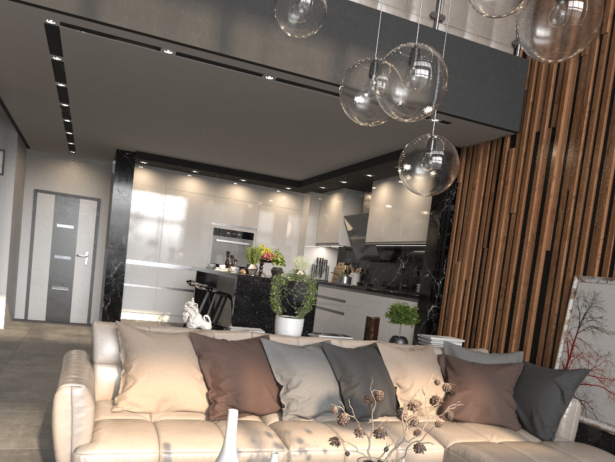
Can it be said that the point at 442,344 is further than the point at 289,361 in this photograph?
Yes

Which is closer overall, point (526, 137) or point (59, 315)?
point (526, 137)

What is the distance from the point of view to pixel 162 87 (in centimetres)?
481

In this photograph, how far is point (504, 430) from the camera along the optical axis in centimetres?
335

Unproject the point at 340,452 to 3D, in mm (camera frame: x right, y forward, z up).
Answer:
(179, 2765, -1171)

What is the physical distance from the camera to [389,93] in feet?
5.96

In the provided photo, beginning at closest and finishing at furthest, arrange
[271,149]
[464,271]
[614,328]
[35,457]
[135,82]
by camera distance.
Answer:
[35,457] → [614,328] → [135,82] → [464,271] → [271,149]

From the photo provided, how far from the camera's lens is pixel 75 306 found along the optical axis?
8800mm

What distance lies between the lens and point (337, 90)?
4369mm

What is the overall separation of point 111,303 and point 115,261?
0.59 meters

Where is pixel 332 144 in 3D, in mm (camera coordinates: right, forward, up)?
(271, 6094, 913)

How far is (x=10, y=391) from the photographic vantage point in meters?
4.30

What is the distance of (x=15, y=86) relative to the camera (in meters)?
5.33

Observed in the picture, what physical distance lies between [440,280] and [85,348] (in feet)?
14.3

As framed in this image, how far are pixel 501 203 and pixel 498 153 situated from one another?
45 centimetres

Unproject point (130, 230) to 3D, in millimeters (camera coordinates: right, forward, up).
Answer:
(-2621, 8176, 8)

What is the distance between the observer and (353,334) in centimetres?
686

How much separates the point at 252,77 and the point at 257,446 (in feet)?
9.14

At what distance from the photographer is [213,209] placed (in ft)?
28.4

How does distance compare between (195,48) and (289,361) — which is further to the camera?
(195,48)

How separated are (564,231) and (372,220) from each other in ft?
10.7

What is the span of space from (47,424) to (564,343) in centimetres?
372

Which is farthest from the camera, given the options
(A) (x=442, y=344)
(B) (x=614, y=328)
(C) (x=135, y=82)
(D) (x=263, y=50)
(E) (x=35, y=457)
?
(C) (x=135, y=82)
